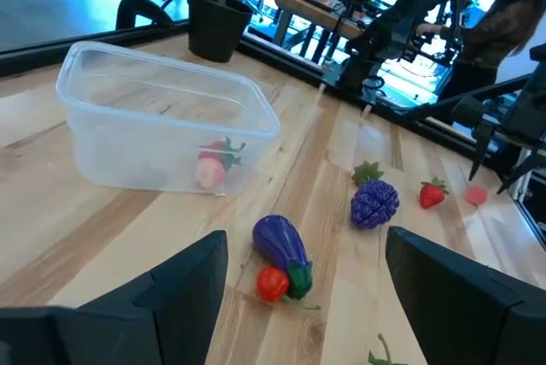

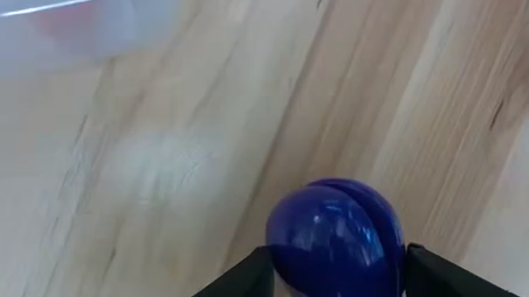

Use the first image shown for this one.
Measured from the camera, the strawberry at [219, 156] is 281 mm away.
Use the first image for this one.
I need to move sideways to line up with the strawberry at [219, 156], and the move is 58 mm to the left.
